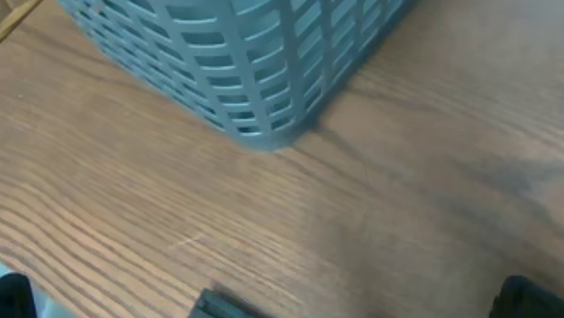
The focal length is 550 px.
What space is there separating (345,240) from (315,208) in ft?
0.111

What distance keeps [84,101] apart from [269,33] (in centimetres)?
27.9

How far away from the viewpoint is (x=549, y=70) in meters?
0.441

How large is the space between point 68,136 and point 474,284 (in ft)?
1.159

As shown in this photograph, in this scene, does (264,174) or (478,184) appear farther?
(264,174)

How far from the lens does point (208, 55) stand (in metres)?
0.299

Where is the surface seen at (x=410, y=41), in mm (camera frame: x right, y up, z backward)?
(111, 102, -476)

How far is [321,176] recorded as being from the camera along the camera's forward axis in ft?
1.410

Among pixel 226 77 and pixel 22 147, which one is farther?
pixel 22 147

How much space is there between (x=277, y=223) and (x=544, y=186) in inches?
7.53

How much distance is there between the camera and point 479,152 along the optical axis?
418mm

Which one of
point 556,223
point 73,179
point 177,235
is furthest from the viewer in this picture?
point 73,179

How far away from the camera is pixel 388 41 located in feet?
1.574

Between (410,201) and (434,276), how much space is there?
0.056 m

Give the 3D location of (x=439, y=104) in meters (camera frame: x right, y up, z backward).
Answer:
(0.124, 0.044, -0.442)

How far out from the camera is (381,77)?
1.519ft

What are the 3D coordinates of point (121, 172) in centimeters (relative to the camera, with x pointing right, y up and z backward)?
(-13.5, -1.1, -46.2)

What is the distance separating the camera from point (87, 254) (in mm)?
430

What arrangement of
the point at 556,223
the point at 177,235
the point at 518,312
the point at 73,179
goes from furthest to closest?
1. the point at 73,179
2. the point at 177,235
3. the point at 556,223
4. the point at 518,312

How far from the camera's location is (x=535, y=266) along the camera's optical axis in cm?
37.4

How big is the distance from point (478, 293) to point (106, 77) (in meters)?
0.367

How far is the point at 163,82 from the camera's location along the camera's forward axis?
40.4 centimetres
